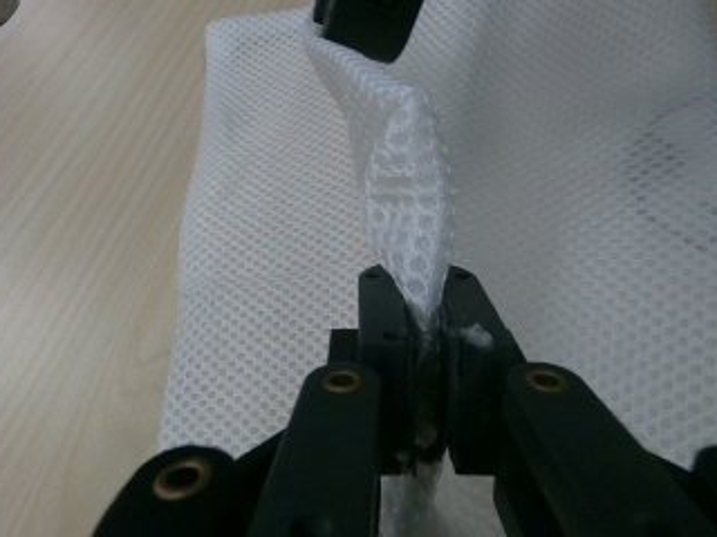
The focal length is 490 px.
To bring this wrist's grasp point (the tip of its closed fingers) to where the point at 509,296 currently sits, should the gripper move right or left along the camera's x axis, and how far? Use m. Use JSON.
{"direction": "right", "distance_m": 0.039}

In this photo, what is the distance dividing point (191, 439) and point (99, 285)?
8.8 cm

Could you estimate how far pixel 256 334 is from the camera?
178 mm

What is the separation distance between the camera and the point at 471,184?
7.39 inches

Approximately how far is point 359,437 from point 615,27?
0.213 meters

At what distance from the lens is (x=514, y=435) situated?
0.217 feet

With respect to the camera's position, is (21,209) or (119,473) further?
(21,209)

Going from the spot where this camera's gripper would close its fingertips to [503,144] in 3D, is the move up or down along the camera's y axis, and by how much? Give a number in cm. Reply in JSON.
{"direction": "up", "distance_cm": 5.7}

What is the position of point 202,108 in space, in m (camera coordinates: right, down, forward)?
(-0.079, -0.082, 0.250)

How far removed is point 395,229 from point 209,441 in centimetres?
10.2

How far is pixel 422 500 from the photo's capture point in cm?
9.5

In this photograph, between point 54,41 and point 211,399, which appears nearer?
point 211,399

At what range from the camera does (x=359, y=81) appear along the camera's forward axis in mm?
135

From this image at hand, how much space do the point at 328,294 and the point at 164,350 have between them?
69 mm

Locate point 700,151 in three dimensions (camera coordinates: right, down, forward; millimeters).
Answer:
(121, -42, 167)

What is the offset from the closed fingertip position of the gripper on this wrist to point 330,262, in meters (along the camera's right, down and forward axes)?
(-0.024, -0.010, 0.071)

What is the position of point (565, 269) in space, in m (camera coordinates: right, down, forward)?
(0.071, 0.000, 0.163)

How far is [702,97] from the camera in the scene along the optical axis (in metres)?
0.176

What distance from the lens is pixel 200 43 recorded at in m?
0.275

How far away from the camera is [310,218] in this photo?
19.4 centimetres

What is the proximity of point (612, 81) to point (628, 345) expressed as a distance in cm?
11.0

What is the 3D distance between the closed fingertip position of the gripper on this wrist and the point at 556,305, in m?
0.070

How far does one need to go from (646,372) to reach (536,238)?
56 millimetres

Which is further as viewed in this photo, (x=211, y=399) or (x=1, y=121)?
(x=1, y=121)

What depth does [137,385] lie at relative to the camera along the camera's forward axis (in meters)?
0.186
